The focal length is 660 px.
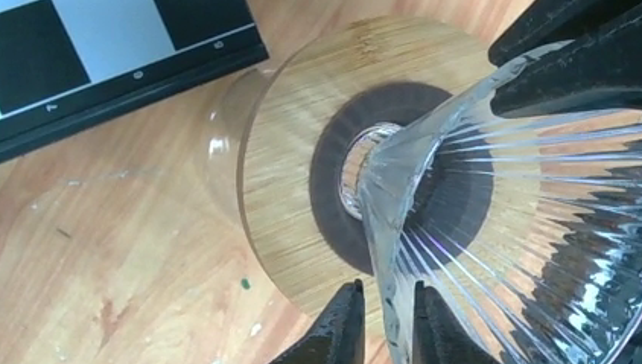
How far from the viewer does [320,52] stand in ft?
0.603

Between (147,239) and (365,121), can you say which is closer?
(365,121)

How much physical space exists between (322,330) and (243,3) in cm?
20.8

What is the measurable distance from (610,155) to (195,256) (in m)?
0.219

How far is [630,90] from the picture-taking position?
0.109 m

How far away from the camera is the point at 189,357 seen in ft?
1.109

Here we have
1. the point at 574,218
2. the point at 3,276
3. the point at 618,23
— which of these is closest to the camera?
the point at 618,23

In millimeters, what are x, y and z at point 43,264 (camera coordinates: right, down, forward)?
(-126, 38, 315)

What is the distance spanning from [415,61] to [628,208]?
7.3cm

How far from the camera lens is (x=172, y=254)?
331 millimetres

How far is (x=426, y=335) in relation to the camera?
10.8 cm

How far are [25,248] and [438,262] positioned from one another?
0.691 feet

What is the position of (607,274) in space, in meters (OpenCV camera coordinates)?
(0.080, 0.026, 0.175)

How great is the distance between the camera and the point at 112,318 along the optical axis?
326 millimetres

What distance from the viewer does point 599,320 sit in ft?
0.565

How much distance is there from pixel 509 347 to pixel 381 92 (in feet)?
0.262

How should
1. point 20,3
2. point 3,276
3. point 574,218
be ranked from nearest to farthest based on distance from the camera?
1. point 574,218
2. point 20,3
3. point 3,276

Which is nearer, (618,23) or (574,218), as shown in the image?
(618,23)

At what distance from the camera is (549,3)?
0.417 feet

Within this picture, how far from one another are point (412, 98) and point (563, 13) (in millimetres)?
72

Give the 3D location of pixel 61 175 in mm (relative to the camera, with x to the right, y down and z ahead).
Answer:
(-117, -2, 314)

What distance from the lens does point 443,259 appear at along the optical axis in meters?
0.185

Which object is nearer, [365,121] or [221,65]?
[365,121]
